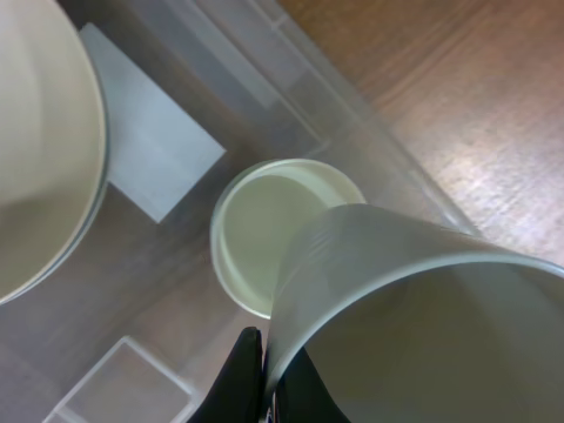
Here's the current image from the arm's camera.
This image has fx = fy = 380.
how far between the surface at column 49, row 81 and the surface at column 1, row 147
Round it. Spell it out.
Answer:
five centimetres
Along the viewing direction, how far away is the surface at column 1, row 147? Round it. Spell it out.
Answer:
twenty-three centimetres
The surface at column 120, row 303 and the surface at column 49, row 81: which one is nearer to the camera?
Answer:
the surface at column 49, row 81
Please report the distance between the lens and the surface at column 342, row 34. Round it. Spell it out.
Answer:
twenty-nine centimetres
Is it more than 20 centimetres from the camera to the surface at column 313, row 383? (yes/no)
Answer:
no
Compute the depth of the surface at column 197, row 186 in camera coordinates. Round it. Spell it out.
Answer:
twenty-eight centimetres
